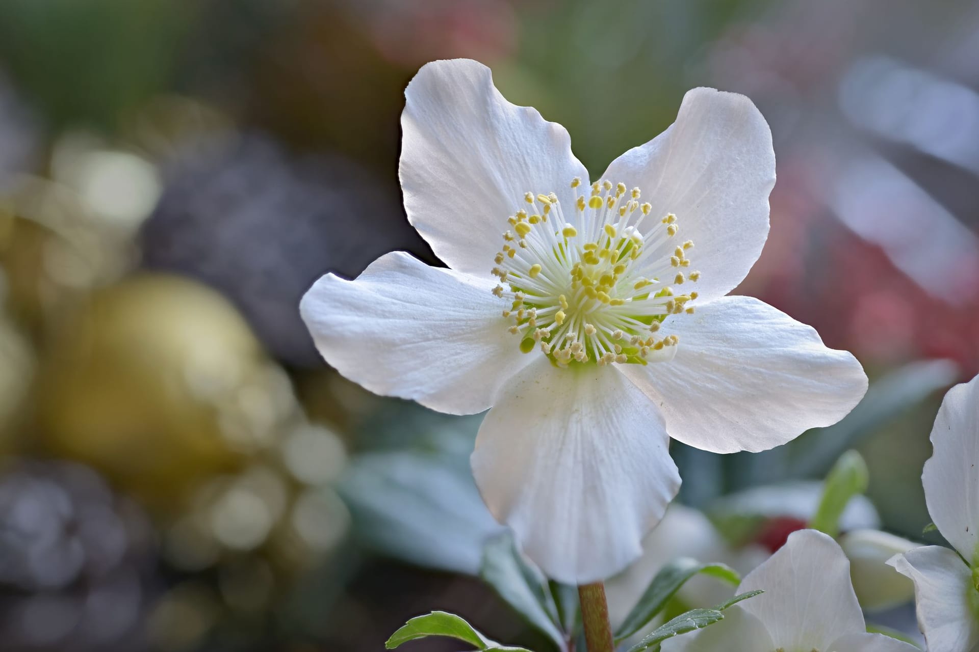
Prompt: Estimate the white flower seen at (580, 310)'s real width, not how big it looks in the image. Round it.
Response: ~6 centimetres

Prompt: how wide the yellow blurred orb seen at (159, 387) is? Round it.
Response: ~5 centimetres

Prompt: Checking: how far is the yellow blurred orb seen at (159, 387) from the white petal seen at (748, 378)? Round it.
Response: ~15 centimetres

